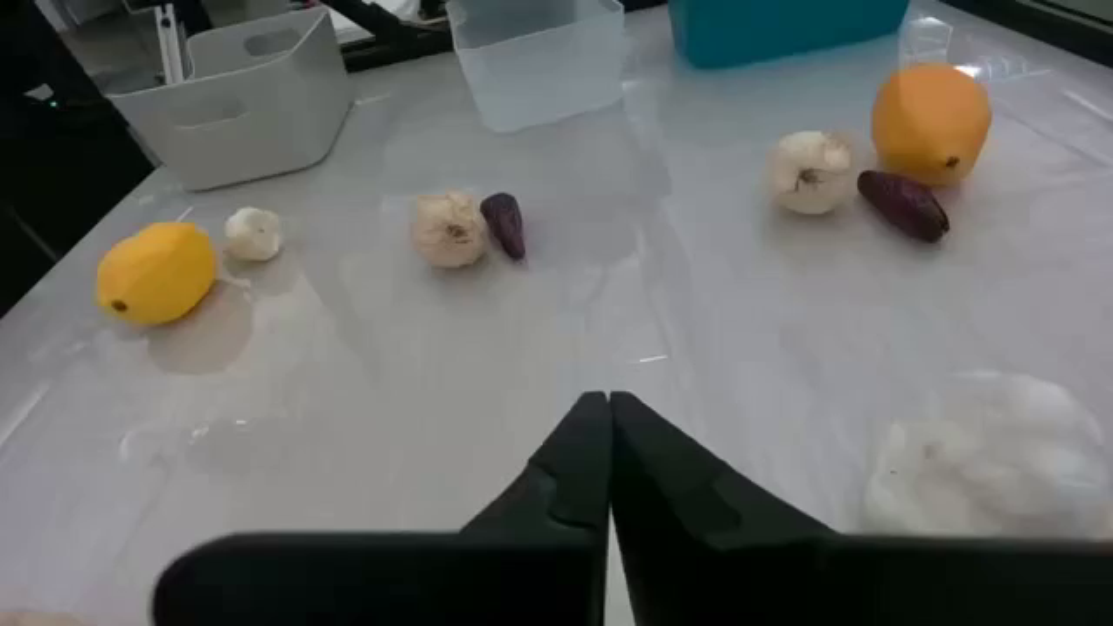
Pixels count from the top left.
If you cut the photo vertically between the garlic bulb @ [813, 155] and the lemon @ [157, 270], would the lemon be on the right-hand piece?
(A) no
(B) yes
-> (A)
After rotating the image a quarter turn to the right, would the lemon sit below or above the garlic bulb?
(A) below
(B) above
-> (B)
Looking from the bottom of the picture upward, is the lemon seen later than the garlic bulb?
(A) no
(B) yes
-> (A)
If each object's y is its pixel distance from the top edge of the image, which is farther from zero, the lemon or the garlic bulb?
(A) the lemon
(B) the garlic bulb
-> (A)
